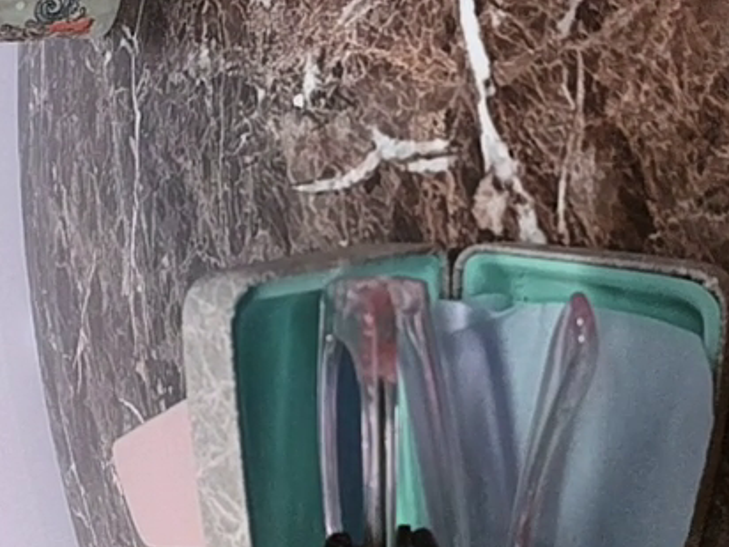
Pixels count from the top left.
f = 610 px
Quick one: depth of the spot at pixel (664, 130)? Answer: 4.6 inches.
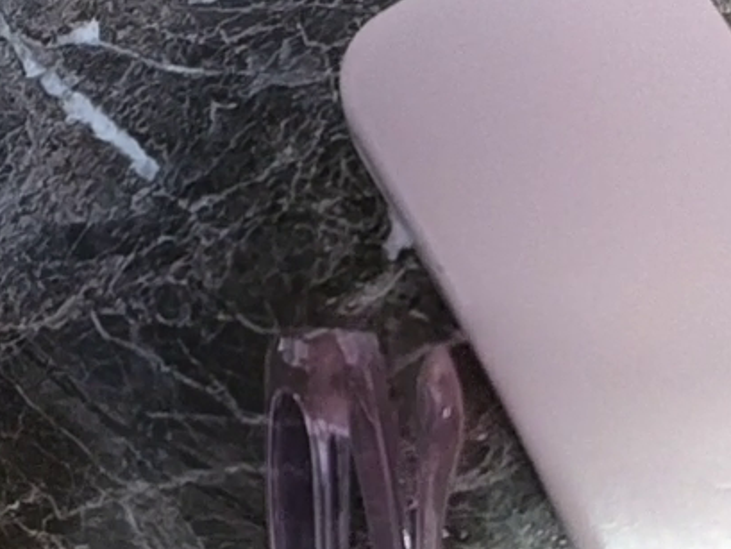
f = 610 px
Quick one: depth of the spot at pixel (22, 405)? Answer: 5.0 inches.
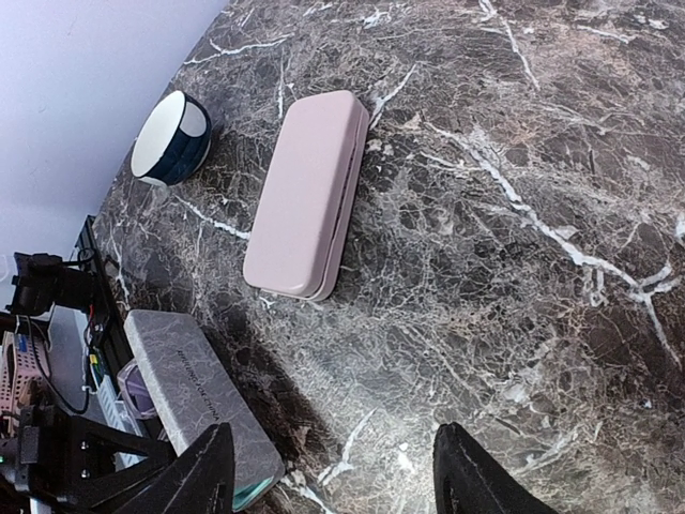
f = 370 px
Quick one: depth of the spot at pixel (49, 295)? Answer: 16.1 inches.
